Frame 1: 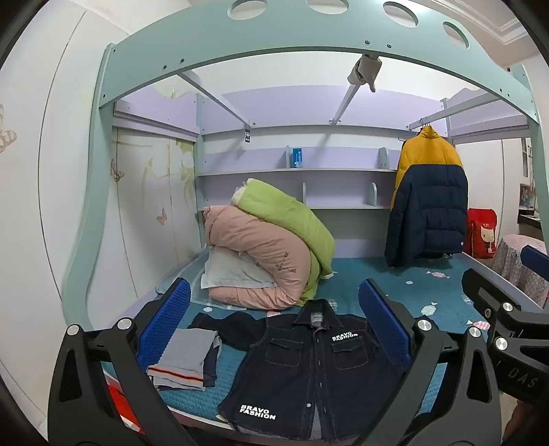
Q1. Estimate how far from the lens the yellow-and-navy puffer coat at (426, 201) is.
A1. 0.933 metres

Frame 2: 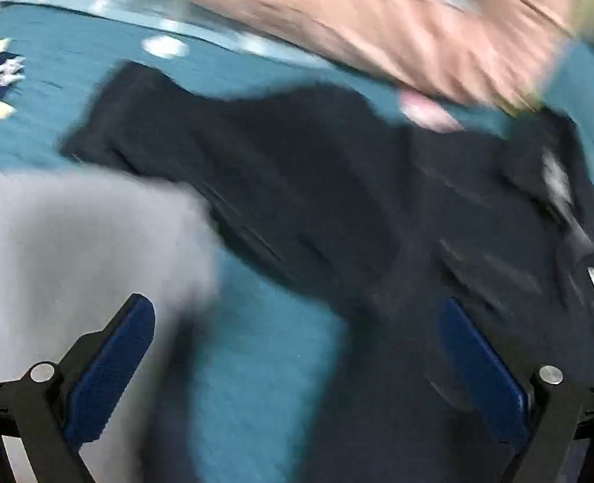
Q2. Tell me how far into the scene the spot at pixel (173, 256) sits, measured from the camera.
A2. 0.176 metres

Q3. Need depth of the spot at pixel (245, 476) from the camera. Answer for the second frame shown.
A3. 0.190 metres

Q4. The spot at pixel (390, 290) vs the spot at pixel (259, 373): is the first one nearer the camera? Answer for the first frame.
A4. no

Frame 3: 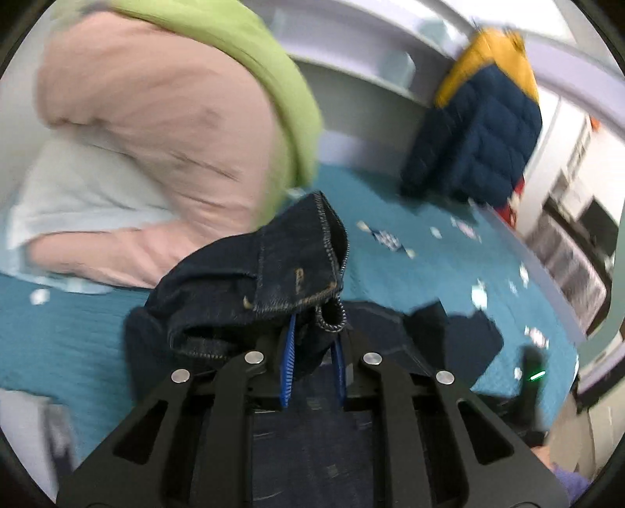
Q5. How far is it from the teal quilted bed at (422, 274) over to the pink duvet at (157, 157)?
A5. 0.593 metres

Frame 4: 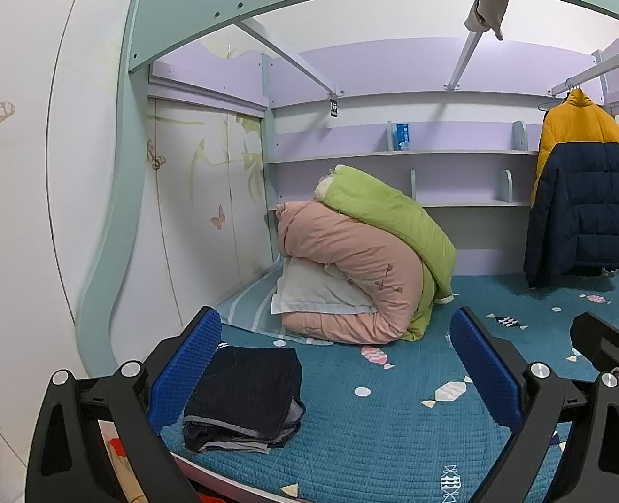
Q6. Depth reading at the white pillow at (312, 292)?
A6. 0.927 metres

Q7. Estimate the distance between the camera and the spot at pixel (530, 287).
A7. 0.971 metres

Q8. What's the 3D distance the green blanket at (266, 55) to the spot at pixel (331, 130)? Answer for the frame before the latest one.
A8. 0.564 metres

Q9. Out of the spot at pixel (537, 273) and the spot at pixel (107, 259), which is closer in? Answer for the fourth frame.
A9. the spot at pixel (107, 259)

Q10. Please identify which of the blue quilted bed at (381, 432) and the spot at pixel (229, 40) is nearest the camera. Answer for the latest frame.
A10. the blue quilted bed at (381, 432)

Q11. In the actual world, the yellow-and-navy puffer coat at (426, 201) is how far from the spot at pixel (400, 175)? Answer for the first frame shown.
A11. 0.216 metres

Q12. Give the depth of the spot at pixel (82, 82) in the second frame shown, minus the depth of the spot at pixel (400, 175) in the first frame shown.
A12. -0.673 metres

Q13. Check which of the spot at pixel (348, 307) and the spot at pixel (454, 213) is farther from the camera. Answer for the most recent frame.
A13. the spot at pixel (454, 213)

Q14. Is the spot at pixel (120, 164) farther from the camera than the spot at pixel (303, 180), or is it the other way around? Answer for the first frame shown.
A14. the spot at pixel (303, 180)

